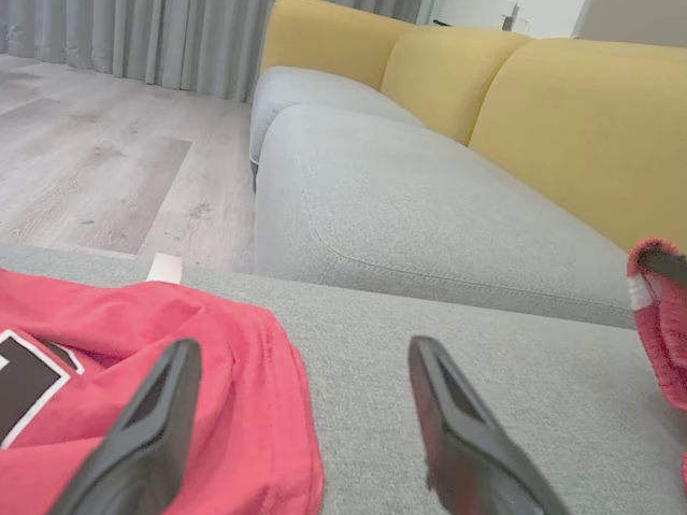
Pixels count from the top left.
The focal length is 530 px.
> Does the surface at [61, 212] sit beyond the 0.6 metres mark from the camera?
Yes
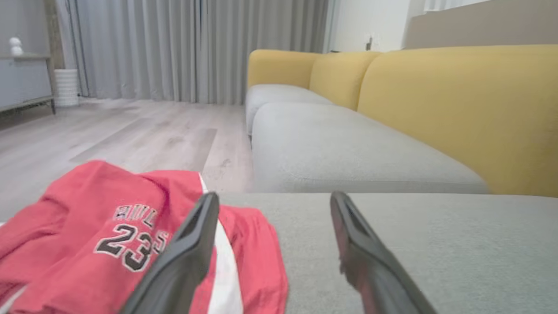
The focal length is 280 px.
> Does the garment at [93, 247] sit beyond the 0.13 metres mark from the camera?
Yes
